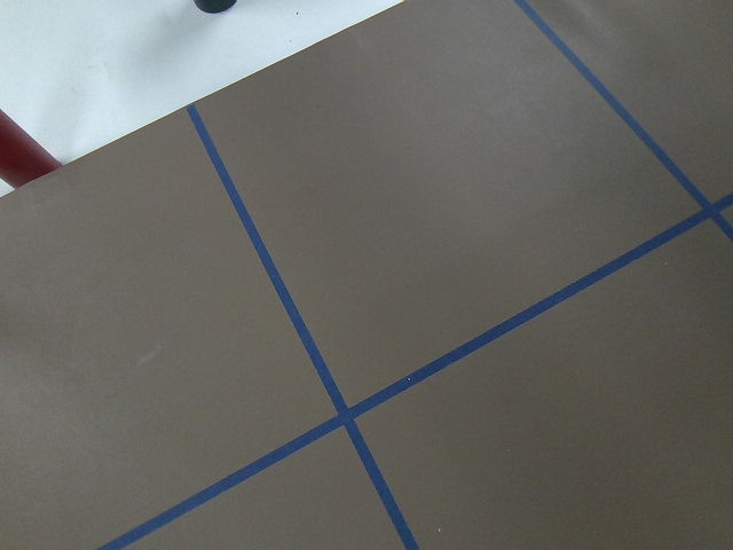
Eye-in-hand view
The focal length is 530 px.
The distance between the lens and the surface at x=469, y=308 is 49.8 cm.
Of the surface at x=205, y=182 and the surface at x=146, y=416, the lower depth value goes to the surface at x=146, y=416.
Seen from the camera, the surface at x=372, y=248 lies at a depth of 52.8 cm.
In the real scene, the surface at x=146, y=416 and the surface at x=205, y=182 are separated by 24.5 cm, point to point.
The photo places the surface at x=361, y=214 at a depth of 54.2 cm.
